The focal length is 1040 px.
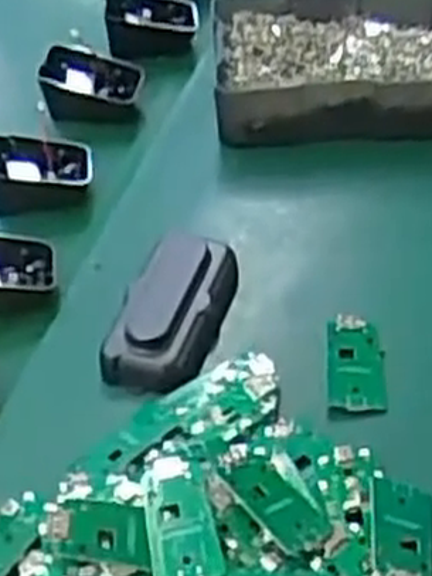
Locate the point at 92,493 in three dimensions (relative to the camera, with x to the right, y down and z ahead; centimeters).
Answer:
(-5.9, 9.9, 49.9)

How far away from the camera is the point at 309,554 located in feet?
1.538

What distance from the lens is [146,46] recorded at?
2.602ft

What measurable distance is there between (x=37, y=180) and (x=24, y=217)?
0.029 meters

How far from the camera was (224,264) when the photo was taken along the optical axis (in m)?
0.605

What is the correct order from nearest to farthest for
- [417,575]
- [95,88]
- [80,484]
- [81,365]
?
[417,575]
[80,484]
[81,365]
[95,88]

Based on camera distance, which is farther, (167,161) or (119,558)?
(167,161)

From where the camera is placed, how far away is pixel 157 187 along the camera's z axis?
2.260 ft

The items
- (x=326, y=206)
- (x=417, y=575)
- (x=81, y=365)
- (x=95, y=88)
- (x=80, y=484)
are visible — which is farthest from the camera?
(x=95, y=88)

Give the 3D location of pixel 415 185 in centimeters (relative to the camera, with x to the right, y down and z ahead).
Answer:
(13.1, -6.7, 68.7)

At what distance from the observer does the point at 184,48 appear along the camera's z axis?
31.64 inches

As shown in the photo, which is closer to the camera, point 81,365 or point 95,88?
point 81,365

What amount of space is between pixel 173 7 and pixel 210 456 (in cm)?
42.6

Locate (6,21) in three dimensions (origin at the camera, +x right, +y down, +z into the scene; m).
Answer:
(-0.187, -0.236, 0.963)

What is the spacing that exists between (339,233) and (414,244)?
0.052 m

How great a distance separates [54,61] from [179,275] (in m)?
0.230

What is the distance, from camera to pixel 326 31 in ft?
2.465

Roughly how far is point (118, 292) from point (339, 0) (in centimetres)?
28.8

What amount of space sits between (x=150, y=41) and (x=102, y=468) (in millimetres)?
389

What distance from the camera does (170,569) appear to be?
0.467 m

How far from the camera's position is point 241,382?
1.779 feet

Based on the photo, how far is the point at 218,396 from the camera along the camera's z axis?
540 mm

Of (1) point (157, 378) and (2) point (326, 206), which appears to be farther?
(2) point (326, 206)
